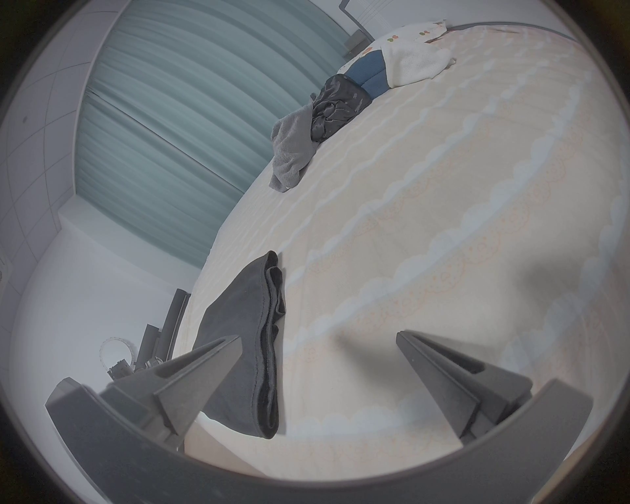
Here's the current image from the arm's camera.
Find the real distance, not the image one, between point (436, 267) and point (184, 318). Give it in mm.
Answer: Taking depth into account, point (436, 267) and point (184, 318) are 1206 millimeters apart.
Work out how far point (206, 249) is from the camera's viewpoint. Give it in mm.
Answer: Along the camera's viewing axis, point (206, 249) is 2141 millimeters out.
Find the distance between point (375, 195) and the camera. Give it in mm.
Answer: Along the camera's viewing axis, point (375, 195) is 163 millimeters out.
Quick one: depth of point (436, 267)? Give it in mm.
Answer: The camera sees point (436, 267) at a depth of 92 millimeters.
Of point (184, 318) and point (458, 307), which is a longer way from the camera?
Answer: Measured from the camera, the farther of point (184, 318) and point (458, 307) is point (184, 318).
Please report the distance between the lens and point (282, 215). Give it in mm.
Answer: Point (282, 215) is at a depth of 332 millimeters.
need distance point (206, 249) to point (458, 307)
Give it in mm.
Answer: A straight line from point (206, 249) to point (458, 307) would be 2607 millimeters long.
